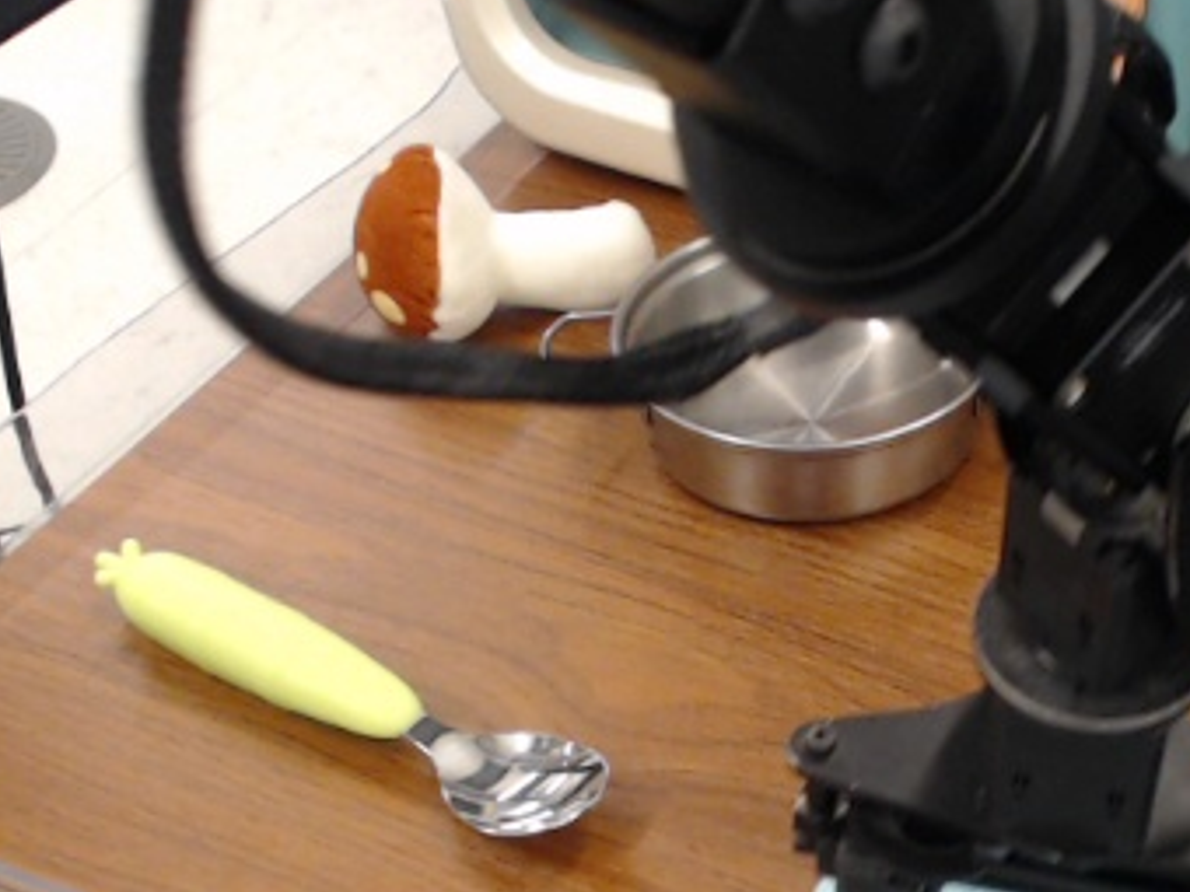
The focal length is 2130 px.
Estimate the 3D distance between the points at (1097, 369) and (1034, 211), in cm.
4.5
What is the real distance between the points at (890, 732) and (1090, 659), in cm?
6.7
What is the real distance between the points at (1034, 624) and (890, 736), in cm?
5.7
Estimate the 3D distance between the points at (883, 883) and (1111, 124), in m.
0.20
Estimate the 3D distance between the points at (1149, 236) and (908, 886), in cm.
16.1
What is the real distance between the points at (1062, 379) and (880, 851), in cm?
14.8
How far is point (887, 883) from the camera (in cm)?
38.2
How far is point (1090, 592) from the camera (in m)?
0.31
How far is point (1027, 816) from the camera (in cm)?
36.2
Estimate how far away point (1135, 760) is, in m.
0.34
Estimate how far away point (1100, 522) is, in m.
0.31
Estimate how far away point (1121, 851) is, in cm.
36.4
